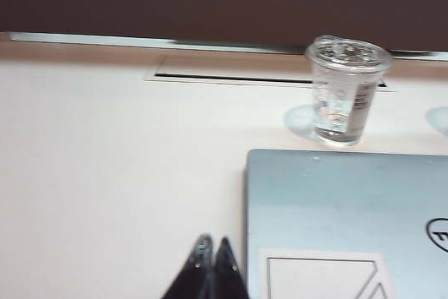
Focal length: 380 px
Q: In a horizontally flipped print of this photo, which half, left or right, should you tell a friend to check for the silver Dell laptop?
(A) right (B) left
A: B
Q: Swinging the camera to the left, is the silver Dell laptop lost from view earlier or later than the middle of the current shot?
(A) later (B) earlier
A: B
